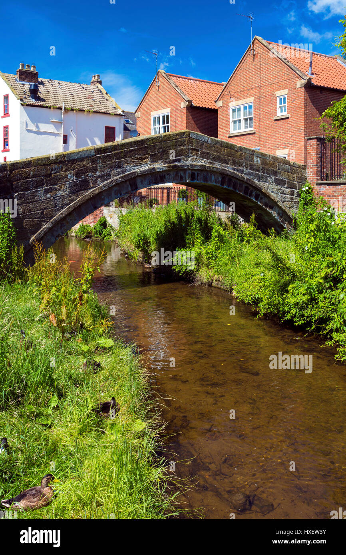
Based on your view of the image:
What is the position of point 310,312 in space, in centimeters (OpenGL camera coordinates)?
(243, -63, -796)

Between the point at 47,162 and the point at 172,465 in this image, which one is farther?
the point at 47,162

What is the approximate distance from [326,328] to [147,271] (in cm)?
857

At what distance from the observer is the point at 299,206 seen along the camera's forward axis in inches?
590

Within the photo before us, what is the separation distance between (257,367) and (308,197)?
30.3 feet

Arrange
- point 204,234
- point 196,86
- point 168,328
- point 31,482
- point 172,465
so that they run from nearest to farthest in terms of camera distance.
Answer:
point 31,482
point 172,465
point 168,328
point 204,234
point 196,86

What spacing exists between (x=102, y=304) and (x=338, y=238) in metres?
5.00

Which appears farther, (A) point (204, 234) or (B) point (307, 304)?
(A) point (204, 234)

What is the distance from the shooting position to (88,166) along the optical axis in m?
10.5

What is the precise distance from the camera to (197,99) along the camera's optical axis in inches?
1057

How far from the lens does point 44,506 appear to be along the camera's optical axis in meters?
3.32

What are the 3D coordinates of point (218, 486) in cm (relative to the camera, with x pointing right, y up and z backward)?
(42, -194, -417)

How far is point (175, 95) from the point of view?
26578mm

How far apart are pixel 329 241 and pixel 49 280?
15.8 ft

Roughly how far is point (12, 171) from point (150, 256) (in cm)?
761

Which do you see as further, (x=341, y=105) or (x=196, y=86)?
(x=196, y=86)

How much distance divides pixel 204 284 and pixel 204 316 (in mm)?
3320

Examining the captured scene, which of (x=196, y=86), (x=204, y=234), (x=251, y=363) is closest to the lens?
(x=251, y=363)

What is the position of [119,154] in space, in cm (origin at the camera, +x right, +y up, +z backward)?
(-130, 301, -1098)

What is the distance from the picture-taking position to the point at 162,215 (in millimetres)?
16438

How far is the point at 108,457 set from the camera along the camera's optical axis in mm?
3797

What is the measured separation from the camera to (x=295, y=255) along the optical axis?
907cm

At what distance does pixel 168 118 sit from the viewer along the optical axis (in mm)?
27453
